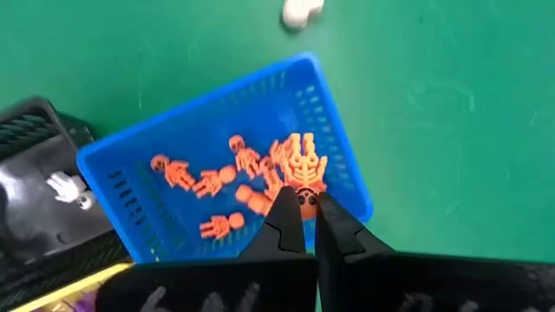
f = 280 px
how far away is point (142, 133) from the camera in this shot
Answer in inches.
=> 6.6 in
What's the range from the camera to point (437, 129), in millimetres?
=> 233 mm
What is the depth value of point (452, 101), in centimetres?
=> 23.1 cm
